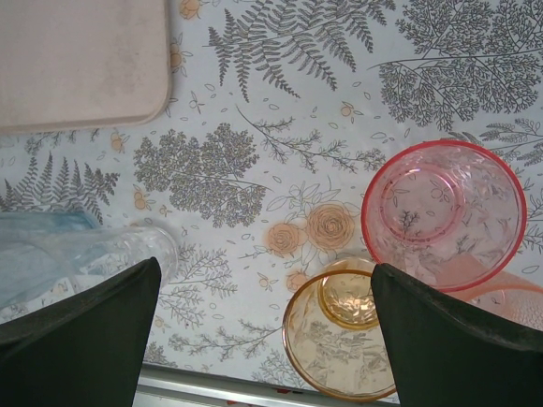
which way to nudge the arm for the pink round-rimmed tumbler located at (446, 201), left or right From what I can see, right.
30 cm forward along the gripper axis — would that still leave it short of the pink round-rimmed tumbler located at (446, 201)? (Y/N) N
